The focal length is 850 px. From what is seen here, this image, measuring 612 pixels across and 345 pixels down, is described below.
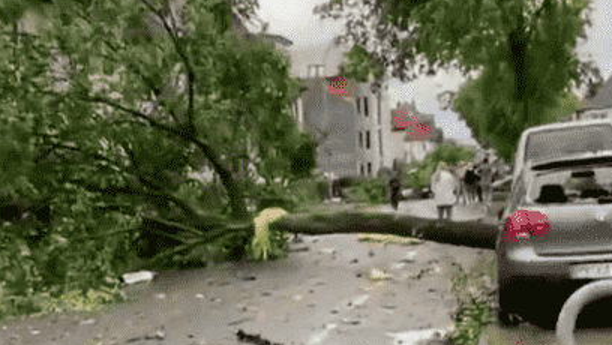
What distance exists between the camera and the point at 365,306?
37.2 feet

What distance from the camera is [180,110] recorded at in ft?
47.9

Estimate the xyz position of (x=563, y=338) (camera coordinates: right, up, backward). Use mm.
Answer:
(997, -647, -3410)

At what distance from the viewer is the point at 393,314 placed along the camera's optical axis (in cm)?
1062

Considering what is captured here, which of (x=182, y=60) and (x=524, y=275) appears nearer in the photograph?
(x=524, y=275)

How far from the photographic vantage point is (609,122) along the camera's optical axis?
49.9ft

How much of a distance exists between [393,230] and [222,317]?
22.8 ft

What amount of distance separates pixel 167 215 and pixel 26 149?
10.1 ft

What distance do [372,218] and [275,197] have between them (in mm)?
10937

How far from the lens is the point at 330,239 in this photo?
2237cm

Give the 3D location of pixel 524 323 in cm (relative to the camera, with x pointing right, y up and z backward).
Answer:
(225, -157, -904)

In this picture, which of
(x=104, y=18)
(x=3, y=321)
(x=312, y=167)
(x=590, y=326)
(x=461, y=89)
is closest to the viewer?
(x=590, y=326)

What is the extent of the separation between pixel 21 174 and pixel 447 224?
8.58 m

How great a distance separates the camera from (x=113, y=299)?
41.0ft

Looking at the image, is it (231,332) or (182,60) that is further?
(182,60)

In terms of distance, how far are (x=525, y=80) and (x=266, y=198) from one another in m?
11.9

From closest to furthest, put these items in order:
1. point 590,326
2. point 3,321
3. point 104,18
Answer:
1. point 590,326
2. point 3,321
3. point 104,18

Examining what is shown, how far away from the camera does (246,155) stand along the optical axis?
49.4 feet

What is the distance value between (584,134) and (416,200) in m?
35.0

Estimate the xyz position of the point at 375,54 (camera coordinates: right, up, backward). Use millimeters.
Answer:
(2515, 4293, -31822)

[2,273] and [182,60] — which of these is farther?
[182,60]

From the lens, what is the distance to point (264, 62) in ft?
49.4

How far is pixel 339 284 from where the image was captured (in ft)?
44.9
